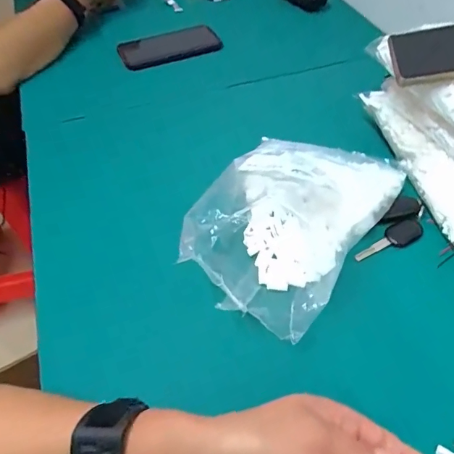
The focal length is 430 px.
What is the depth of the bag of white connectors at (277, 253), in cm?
41.7
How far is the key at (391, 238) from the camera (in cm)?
44.2
